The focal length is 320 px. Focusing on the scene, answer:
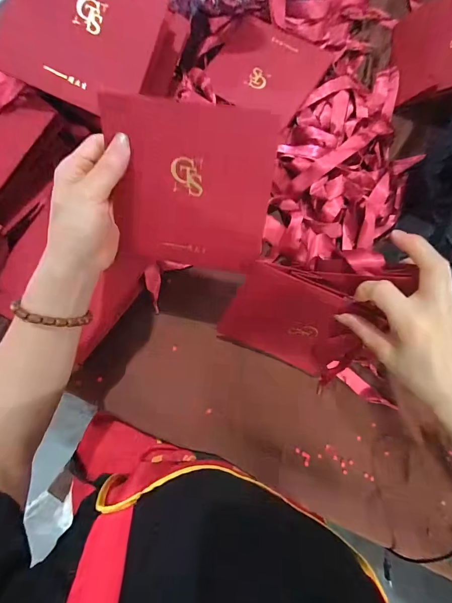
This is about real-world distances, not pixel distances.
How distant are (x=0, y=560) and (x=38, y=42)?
16.99 inches

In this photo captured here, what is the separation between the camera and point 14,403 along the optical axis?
0.262 m

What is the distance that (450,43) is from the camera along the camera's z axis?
426mm

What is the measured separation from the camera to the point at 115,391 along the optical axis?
431mm

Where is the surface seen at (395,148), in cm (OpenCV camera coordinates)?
(24.9, -22.6, 46.7)

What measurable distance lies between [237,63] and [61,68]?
227 mm

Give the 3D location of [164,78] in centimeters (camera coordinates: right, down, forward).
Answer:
(-7.3, -26.3, 37.4)

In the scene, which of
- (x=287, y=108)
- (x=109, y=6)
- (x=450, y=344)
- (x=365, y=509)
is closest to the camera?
(x=450, y=344)

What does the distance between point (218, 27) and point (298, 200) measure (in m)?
0.293

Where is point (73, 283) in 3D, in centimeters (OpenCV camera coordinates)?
(-12.4, -1.5, 25.8)

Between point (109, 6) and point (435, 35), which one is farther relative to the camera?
point (435, 35)

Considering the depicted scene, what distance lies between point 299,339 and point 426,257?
16.0 centimetres

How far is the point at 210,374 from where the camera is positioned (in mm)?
483

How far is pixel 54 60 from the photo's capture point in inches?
12.81

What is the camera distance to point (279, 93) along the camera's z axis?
43.2 cm

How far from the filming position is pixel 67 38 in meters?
0.325

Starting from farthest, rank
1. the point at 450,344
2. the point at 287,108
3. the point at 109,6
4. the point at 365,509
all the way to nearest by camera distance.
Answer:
the point at 287,108
the point at 365,509
the point at 109,6
the point at 450,344

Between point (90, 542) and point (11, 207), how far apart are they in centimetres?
36.2

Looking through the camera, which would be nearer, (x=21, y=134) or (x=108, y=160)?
(x=108, y=160)

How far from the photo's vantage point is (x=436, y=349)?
248 mm

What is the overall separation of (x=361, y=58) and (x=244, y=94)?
0.667 ft

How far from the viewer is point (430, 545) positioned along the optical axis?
1.251ft

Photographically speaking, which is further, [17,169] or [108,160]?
[17,169]
